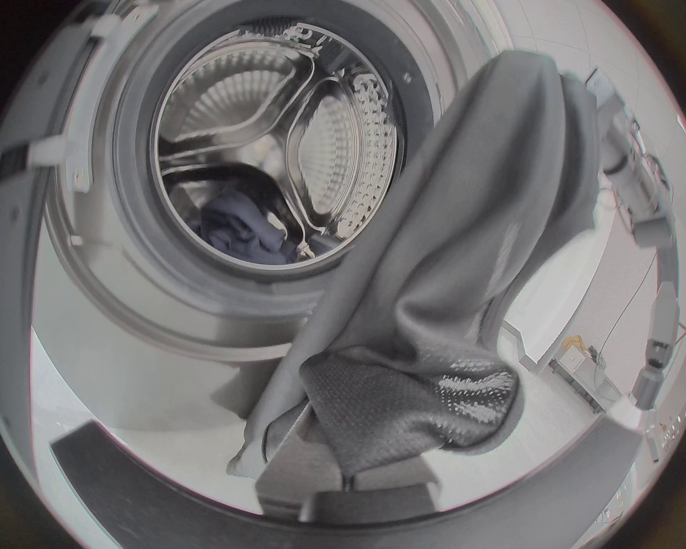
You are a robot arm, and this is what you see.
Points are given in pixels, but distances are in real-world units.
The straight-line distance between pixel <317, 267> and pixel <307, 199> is 10 inches.
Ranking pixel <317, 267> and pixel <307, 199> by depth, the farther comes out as pixel <307, 199>.
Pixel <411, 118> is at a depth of 7 inches.
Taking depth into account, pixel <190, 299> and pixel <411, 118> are 12 inches apart.
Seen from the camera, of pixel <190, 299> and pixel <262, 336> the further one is pixel <262, 336>.
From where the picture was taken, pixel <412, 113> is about 7 inches away.
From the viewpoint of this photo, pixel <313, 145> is 15 inches away.
